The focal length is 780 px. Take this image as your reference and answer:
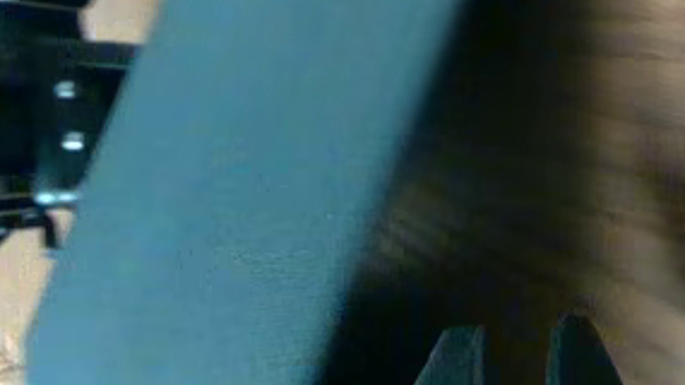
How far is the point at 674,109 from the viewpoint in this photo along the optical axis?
3.54 inches

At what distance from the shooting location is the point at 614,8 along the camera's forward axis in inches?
3.78

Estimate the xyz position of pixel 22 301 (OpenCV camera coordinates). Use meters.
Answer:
(-0.370, 0.125, 1.017)

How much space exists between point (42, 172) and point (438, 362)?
0.278 m

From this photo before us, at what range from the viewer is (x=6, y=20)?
341mm

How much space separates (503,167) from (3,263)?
96.4 cm

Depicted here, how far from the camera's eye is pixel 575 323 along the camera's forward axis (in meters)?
0.086

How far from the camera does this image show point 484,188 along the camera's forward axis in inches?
5.44

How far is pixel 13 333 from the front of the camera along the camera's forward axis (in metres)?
1.023

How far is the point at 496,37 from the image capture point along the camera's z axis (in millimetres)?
125

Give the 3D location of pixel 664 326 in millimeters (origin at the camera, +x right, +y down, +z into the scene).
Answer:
(42, 18, 99)

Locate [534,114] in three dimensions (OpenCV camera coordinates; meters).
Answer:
(0.030, -0.012, 0.119)

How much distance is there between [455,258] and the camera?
6.06 inches

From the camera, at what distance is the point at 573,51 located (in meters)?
0.106
